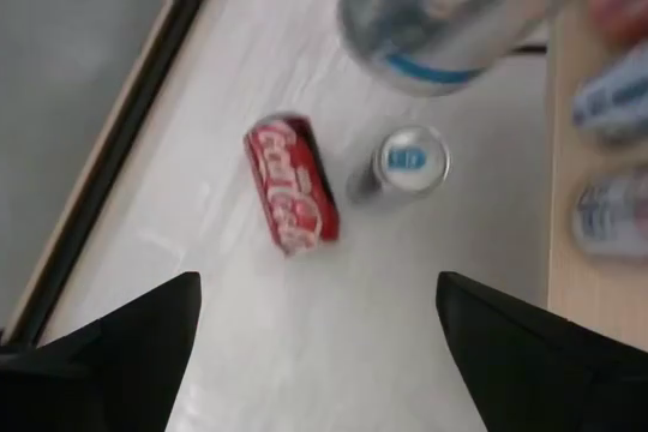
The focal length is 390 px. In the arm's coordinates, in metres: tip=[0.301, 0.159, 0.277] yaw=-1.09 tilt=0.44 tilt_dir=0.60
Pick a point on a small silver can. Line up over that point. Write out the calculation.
Small silver can: at (405, 169)
Spot straight below the gripper: (306, 262)
Offset right in the image ≈ 0.066 m
Offset up in the image ≈ 0.065 m
Image right, in the arm's axes = (cos(yaw), sin(yaw)) = (cos(-1.09), sin(-1.09)) = (0.462, -0.887)
Image up, in the arm's axes = (-sin(yaw), cos(yaw)) = (0.887, 0.462)
Move = offset right × image right + offset up × image up = 0.066 × (0.462, -0.887) + 0.065 × (0.887, 0.462) = (0.088, -0.029) m
New position = tip + move = (0.301, 0.159) + (0.088, -0.029) = (0.389, 0.130) m
Length of the move = √(0.088² + (-0.029)²) = 0.093 m
Lined up before the move (within 0.02 m)? 0.093 ≥ 0.02, so no
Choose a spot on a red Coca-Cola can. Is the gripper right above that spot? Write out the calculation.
Red Coca-Cola can: at (280, 142)
Spot straight below the gripper: (306, 262)
Offset right in the image ≈ -0.022 m
Offset up in the image ≈ 0.104 m
Image right, in the arm's axes = (cos(yaw), sin(yaw)) = (cos(-1.09), sin(-1.09)) = (0.462, -0.887)
Image up, in the arm's axes = (-sin(yaw), cos(yaw)) = (0.887, 0.462)
Move = offset right × image right + offset up × image up = -0.022 × (0.462, -0.887) + 0.104 × (0.887, 0.462) = (0.082, 0.068) m
New position = tip + move = (0.301, 0.159) + (0.082, 0.068) = (0.383, 0.227) m
Length of the move = √(0.082² + 0.068²) = 0.107 m
Lined up (within 0.02 m)? 0.107 ≥ 0.02, so no
